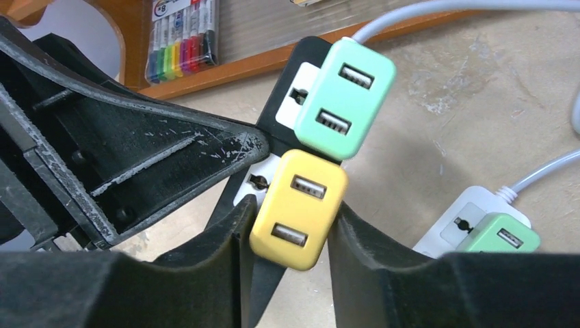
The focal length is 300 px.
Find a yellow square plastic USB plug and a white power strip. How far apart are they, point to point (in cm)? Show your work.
Yellow square plastic USB plug: pixel (307, 188), depth ~ 11.6 cm
White power strip: pixel (307, 73), depth ~ 14.9 cm
Offset in the image plane ~ 5.6 cm
Depth offset = 14.9 - 11.6 = 3.3 cm
Distance = sqrt(offset in the image plane**2 + depth offset**2) = sqrt(5.6**2 + 3.3**2) = 6.5 cm
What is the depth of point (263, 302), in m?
0.146
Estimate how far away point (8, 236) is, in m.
0.137
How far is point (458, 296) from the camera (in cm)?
3.6
